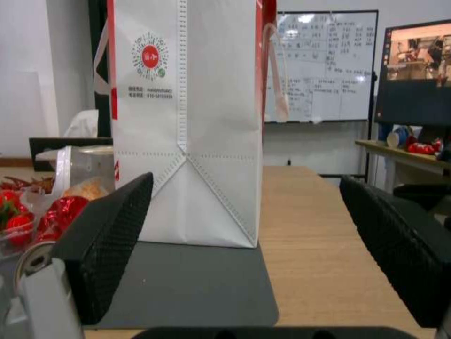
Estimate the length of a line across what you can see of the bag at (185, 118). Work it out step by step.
Physical size ~ 19.9 cm
Edge pixels: (111, 113), (262, 124)
Apparent size = sqrt((262 - 111)**2 + (124 - 113)**2) = 151 px
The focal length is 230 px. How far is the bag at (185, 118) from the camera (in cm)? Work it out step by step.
Depth = focal length * physical size / apparent size = 230 * 19.9 / 151 = 30.3 cm
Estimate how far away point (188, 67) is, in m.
0.29
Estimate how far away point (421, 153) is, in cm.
101.5
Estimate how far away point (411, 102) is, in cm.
104.2
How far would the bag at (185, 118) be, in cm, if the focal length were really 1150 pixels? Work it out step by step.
Depth = focal length * physical size / apparent size = 1150 * 19.9 / 151 = 151.6 cm
